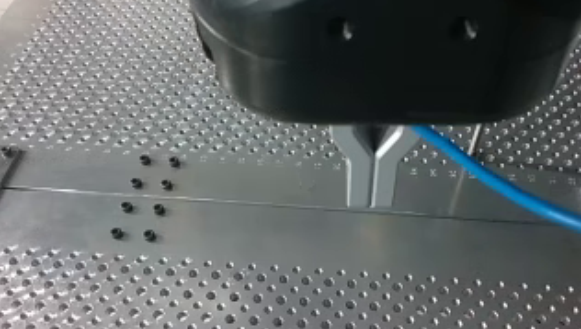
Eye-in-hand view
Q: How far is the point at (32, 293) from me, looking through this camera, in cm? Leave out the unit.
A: 49.5
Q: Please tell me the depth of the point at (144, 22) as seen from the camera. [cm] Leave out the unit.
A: 74.6
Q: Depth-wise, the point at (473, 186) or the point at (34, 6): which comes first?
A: point at (473, 186)
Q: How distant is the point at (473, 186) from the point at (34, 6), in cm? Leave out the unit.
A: 61.4
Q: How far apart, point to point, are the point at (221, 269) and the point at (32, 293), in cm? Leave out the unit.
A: 16.0
